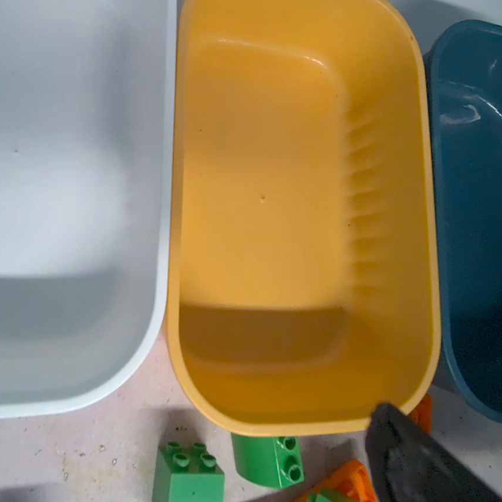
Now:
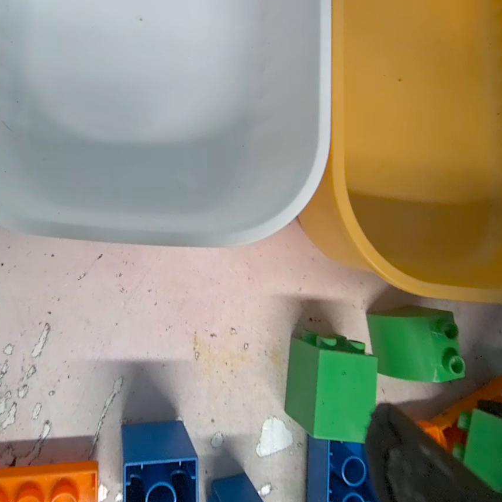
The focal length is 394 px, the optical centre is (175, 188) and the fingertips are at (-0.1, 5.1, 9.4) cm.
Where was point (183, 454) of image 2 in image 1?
out of view
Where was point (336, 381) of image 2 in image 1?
[186, 501]
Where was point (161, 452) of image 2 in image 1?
out of view
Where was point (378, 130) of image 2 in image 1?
[240, 249]
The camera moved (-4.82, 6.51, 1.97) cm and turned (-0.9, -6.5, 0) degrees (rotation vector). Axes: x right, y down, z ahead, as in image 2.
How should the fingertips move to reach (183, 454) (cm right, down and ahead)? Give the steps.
Same point in image 1: out of view, so can't triangulate
Estimated depth ≈ 17.4 cm
Right of the camera ≈ 0.4 cm
Down from the camera ≈ 11.0 cm
From the fingertips = (right, down, depth) - fingertips = (0.4, 11.0, 17.4) - (-0.1, 5.1, 9.4) = (0.5, 5.9, 8.0) cm
Between the fingers? no
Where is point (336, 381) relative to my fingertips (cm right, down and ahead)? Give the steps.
Same point in image 1: (186, 501)
Lens distortion: small, but non-square pixels can throw off triangulation
Estimated depth ≈ 18.9 cm
Right of the camera ≈ 7.8 cm
Down from the camera ≈ 8.6 cm
From the fingertips = (right, down, depth) - fingertips = (7.8, 8.6, 18.9) - (-0.1, 5.1, 9.4) = (7.9, 3.5, 9.5) cm
Between the fingers? no
